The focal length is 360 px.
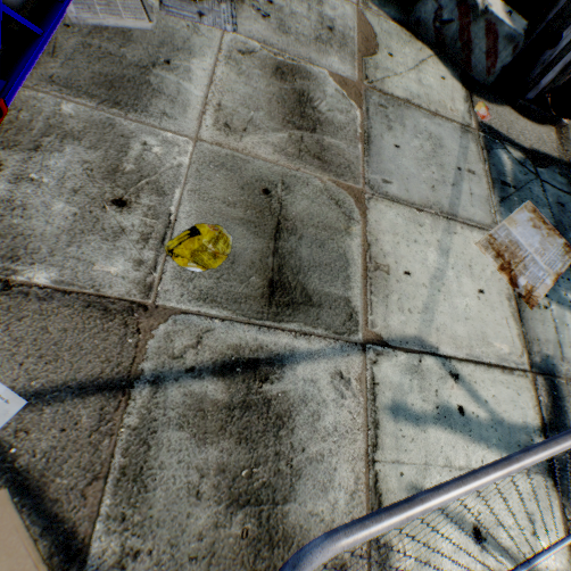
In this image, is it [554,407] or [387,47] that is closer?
[554,407]

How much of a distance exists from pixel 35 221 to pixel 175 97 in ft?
6.49

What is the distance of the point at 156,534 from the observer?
2.38m

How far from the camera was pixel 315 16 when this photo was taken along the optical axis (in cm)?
556

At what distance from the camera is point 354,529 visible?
44.3 inches

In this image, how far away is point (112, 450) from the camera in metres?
2.51

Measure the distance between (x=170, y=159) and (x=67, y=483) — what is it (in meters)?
2.81

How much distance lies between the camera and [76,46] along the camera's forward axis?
3911mm

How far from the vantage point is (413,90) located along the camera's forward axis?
5562 millimetres

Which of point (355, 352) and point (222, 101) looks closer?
point (355, 352)

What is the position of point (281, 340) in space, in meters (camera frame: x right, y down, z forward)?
(-0.02, 0.49, 3.20)

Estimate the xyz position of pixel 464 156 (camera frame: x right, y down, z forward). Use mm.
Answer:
(2656, -1900, 5256)

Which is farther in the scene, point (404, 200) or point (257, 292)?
point (404, 200)

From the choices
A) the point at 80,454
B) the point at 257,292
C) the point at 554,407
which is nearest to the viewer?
the point at 80,454

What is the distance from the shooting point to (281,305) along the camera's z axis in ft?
11.0

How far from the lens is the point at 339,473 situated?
2.86 meters

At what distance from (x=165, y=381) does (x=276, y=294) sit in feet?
3.95

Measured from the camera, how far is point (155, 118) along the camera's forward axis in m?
3.82

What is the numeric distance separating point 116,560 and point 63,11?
196 inches

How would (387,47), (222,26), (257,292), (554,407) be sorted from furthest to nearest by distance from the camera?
(387,47), (222,26), (554,407), (257,292)

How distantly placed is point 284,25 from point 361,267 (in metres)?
3.82

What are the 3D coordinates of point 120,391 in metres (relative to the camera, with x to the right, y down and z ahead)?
(-1.18, 0.77, 2.67)

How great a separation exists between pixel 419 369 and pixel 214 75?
399cm
